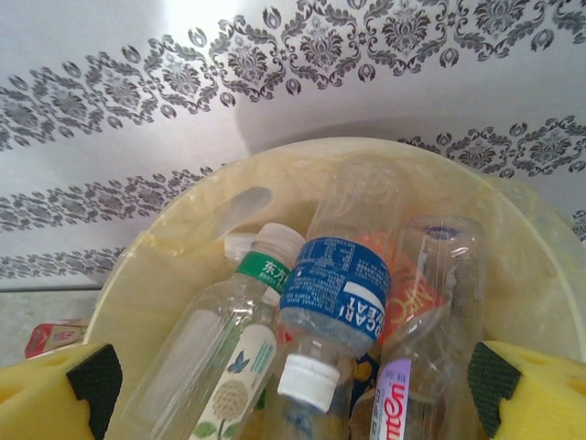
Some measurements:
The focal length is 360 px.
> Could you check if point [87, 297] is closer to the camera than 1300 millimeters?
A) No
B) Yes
B
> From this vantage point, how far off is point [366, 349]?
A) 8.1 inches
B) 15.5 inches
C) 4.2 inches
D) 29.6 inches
A
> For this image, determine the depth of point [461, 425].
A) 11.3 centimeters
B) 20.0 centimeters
B
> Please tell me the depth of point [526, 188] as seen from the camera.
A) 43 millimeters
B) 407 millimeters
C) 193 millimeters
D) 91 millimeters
C
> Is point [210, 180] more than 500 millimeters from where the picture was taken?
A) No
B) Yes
A
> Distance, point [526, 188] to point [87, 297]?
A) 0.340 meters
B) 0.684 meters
B
